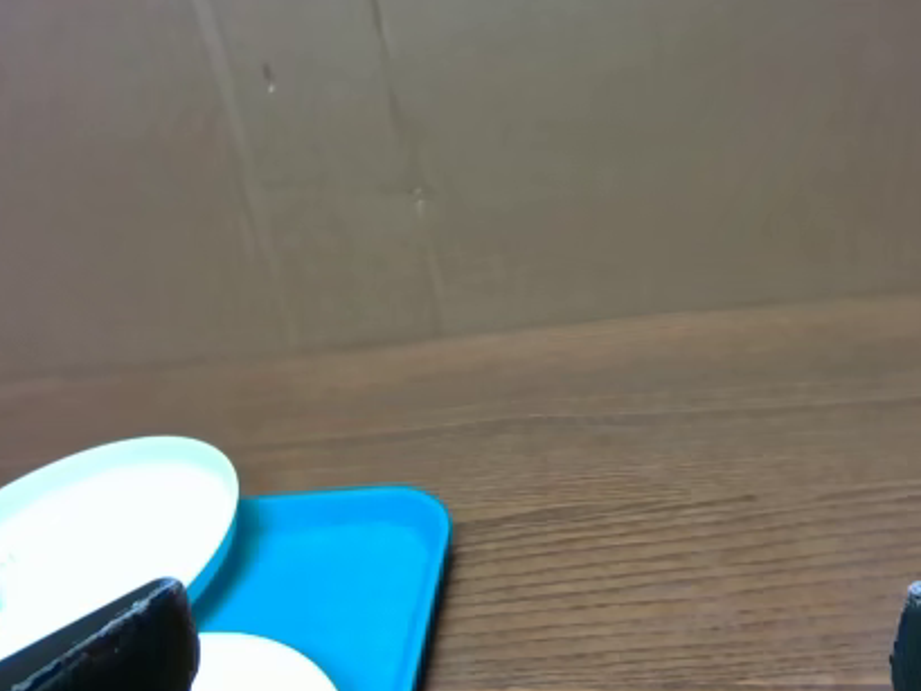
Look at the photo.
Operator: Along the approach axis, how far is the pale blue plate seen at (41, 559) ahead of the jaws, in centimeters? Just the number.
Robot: 25.5
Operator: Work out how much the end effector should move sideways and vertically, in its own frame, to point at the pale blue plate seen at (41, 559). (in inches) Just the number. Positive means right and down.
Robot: [-11.3, 8.2]
